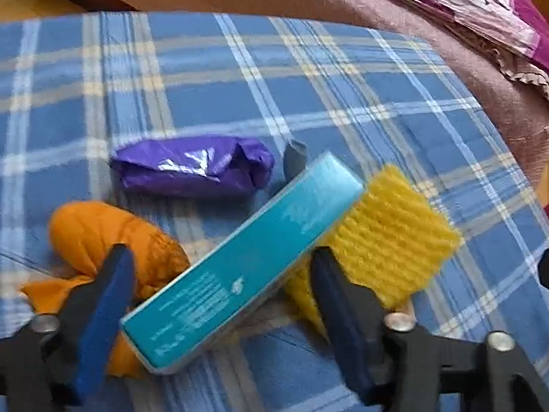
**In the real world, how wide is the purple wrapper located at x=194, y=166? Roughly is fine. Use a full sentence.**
The real-world width of the purple wrapper located at x=194, y=166 is close to 3 centimeters.

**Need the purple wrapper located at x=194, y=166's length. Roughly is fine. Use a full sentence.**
Tip to tip, the purple wrapper located at x=194, y=166 measures about 7 centimeters.

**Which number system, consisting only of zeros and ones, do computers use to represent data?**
The binary system

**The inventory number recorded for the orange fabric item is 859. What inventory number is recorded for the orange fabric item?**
859

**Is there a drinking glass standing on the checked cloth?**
No, there is no drinking glass on the cloth.

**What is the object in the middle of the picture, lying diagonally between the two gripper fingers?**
It is a teal rectangular box with white printing on its side.

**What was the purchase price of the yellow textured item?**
The photo does not show what the yellow textured item cost, so its price cannot be determined.

